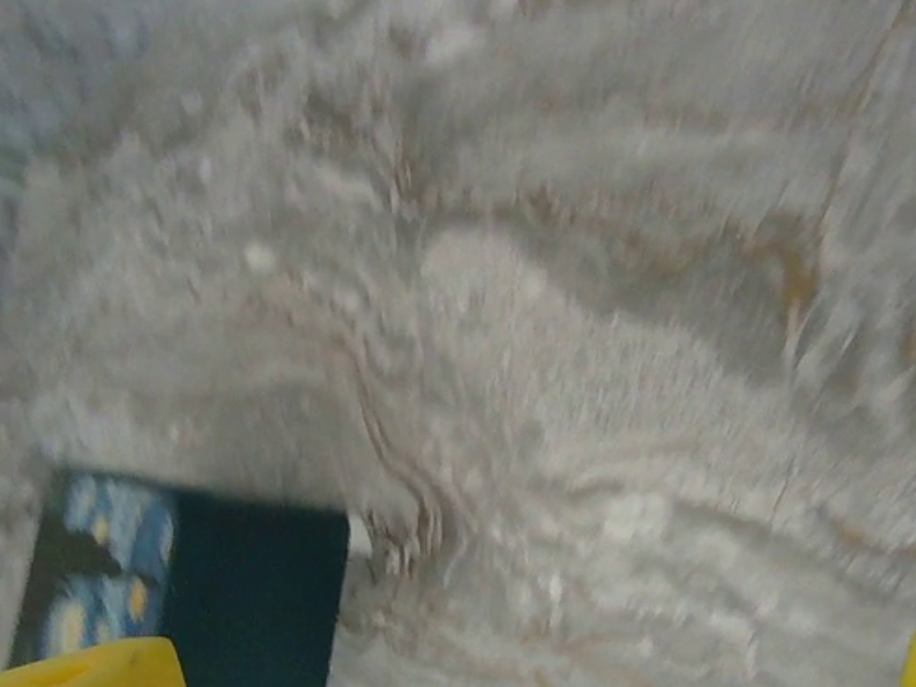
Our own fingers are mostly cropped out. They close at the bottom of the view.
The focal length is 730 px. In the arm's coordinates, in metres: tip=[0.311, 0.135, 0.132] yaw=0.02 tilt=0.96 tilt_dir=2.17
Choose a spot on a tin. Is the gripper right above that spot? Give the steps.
Tin: at (219, 654)
Going straight down, the gripper lands at: (838, 642)
Gap right in the image: about -0.200 m
Gap up in the image: about -0.002 m
Image right, in the arm's axes = (cos(yaw), sin(yaw)) = (cos(0.02), sin(0.02)) = (1.000, 0.020)
Image up, in the arm's axes = (-sin(yaw), cos(yaw)) = (-0.020, 1.000)
Move = gap right * image right + gap up * image up = -0.200 * (1.000, 0.020) + (-0.002) * (-0.020, 1.000) = (-0.200, -0.006) m
Target = tip + move = (0.311, 0.135) + (-0.200, -0.006) = (0.111, 0.129) m
Length of the move = sqrt((-0.200)^2 + (-0.006)^2) = 0.200 m
Lined up (within 0.02 m)? 0.200 >= 0.02, so no
